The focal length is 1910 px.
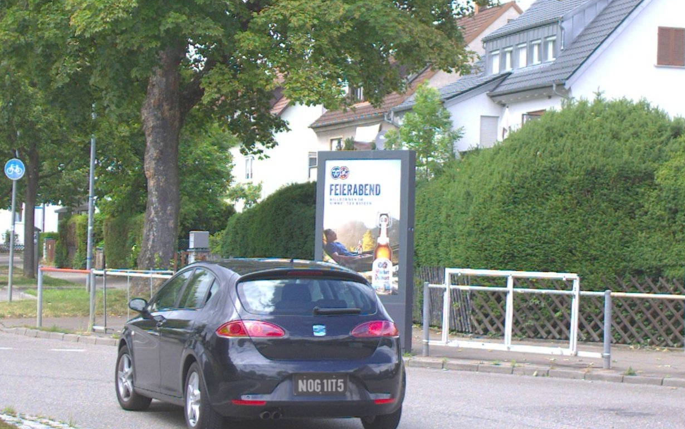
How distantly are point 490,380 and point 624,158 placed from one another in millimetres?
5185

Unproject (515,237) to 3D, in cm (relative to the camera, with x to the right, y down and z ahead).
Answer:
(241, 32, 2670)

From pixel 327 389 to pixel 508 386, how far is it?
719cm

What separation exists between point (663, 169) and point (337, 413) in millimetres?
12245

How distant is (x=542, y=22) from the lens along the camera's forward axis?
69902mm

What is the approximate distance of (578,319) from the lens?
2646 centimetres

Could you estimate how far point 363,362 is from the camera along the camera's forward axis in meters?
14.7

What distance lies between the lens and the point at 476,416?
707 inches

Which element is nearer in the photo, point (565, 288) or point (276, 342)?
point (276, 342)

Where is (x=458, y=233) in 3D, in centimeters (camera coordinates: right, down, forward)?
(171, 28, 2825)

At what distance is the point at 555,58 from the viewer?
67.2 m

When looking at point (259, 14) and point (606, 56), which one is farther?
point (606, 56)

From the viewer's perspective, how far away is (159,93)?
40.7 meters

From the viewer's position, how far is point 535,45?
68.2m

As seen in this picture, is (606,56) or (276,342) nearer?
(276,342)

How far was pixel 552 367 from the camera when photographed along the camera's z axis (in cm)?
2288

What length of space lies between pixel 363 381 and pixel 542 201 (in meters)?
12.3

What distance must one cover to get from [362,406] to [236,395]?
964mm

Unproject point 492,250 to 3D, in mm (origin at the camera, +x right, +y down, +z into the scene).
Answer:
(2111, 506, 27000)

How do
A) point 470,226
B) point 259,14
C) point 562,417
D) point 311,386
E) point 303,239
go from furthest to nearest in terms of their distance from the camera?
point 303,239, point 259,14, point 470,226, point 562,417, point 311,386

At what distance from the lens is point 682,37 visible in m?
63.2

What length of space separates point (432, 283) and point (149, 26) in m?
6.79

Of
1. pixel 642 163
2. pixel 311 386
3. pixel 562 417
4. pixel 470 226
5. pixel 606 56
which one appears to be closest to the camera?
pixel 311 386
